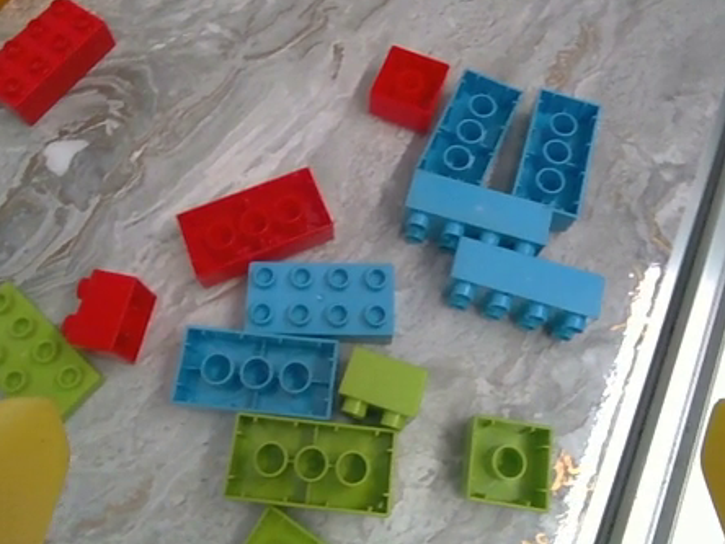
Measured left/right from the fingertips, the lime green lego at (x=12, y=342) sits 16 centimeters left.
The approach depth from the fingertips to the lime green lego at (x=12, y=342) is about 15 centimeters.
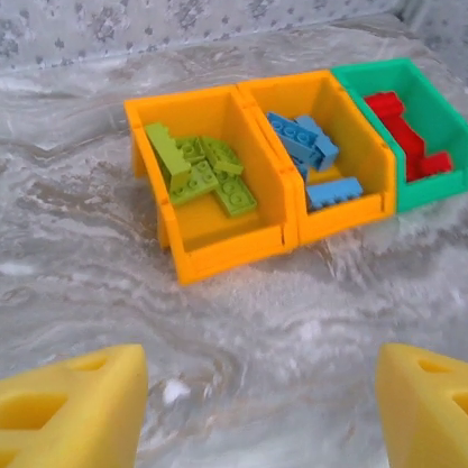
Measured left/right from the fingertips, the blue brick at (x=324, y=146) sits 7 centimeters right.
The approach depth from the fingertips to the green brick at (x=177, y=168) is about 32 centimeters.
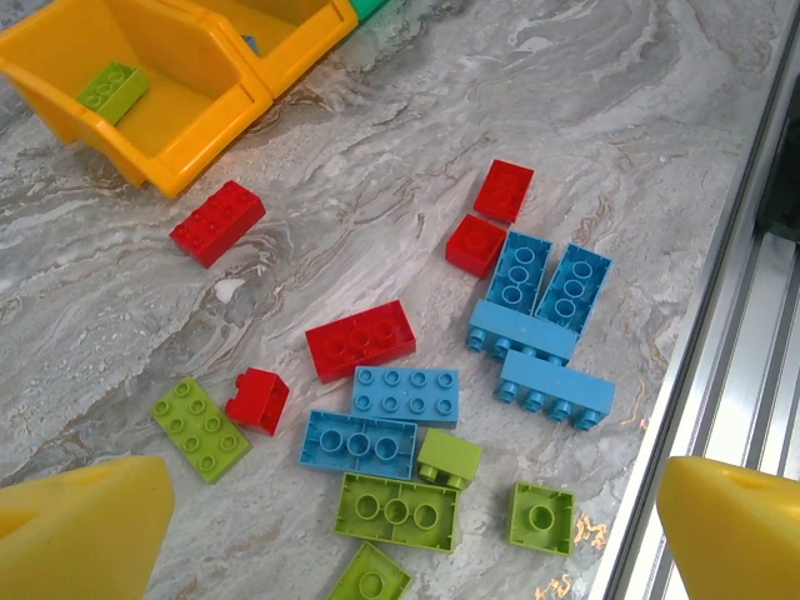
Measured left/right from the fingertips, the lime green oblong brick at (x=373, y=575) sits 2 centimeters left.
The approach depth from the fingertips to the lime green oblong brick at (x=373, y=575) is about 10 centimeters.
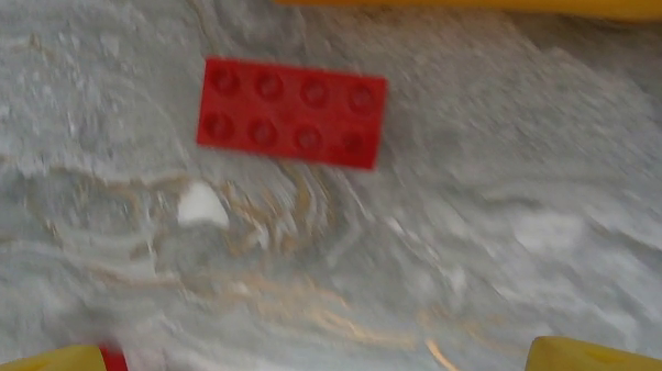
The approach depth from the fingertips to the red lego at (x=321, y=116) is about 7 centimeters.
